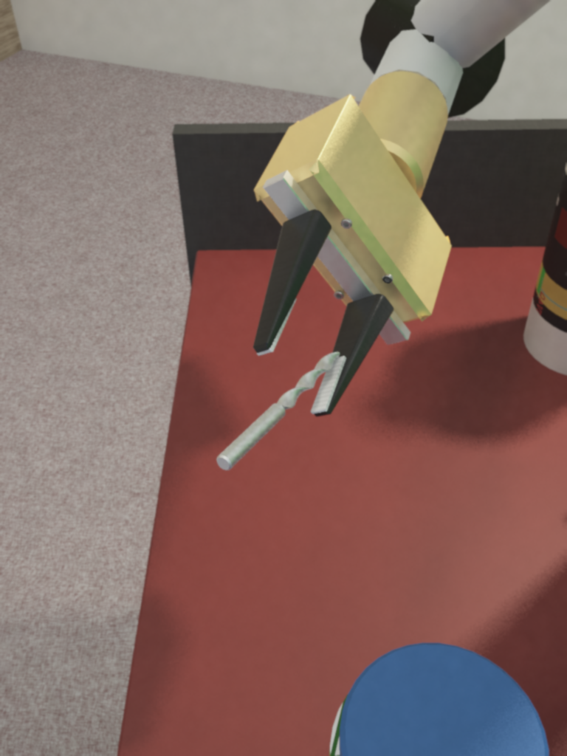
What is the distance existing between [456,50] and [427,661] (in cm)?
31.8

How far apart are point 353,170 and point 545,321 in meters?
0.327

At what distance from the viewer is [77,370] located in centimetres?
203.8

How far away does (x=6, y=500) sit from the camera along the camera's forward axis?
172.5 centimetres

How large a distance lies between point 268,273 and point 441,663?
47.2 cm

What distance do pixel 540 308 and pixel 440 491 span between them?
0.593 ft

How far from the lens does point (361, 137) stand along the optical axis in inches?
13.80

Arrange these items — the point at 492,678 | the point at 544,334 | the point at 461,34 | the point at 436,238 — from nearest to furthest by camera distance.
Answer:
the point at 492,678
the point at 436,238
the point at 461,34
the point at 544,334

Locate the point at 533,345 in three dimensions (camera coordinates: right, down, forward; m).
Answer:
(0.205, -0.026, 0.636)

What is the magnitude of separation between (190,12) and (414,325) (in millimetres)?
3051

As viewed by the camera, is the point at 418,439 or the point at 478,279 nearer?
the point at 418,439

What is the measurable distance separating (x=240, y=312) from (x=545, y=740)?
460 millimetres

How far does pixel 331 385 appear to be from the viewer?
1.062 feet

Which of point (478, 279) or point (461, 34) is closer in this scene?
point (461, 34)

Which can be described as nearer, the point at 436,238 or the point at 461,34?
the point at 436,238

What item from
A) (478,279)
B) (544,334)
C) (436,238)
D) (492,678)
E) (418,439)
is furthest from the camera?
(478,279)

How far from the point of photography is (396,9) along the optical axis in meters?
0.456

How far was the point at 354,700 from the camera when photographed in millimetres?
312

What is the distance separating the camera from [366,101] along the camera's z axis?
40.3 cm

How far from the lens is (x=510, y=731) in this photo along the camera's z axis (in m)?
0.302

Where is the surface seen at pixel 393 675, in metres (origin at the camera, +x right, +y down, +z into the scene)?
(0.045, 0.123, 0.320)

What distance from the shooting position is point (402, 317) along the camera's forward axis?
1.210 ft

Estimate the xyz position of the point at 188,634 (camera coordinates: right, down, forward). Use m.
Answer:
(-0.057, 0.154, 0.463)
